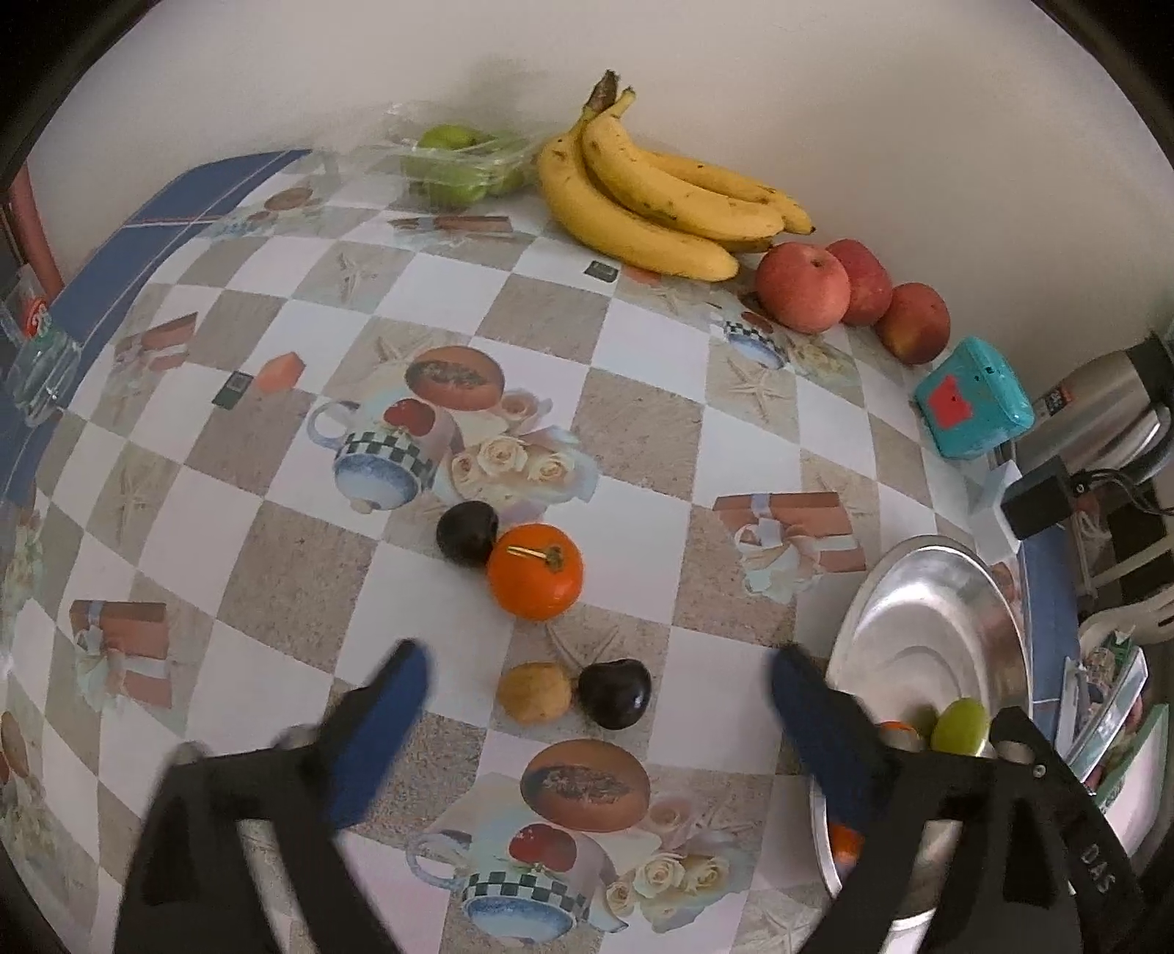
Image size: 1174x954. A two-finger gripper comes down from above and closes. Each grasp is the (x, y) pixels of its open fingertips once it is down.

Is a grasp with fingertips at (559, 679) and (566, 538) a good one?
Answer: No

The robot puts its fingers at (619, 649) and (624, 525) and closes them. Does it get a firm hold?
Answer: No

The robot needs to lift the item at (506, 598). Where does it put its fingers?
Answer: [[464, 553], [602, 604]]

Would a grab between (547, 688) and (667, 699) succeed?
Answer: No

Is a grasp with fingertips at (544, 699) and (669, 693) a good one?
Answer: No

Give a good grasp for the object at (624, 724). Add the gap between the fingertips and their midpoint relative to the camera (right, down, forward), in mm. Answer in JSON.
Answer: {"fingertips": [[609, 634], [609, 754]], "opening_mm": 49, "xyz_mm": [6, 70, 169]}

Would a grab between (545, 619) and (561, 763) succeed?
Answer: No

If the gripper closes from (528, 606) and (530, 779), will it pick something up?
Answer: No

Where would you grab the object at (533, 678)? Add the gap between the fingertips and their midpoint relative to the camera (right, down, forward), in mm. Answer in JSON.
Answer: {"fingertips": [[536, 738], [536, 648]], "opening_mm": 35, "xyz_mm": [-22, 68, 163]}

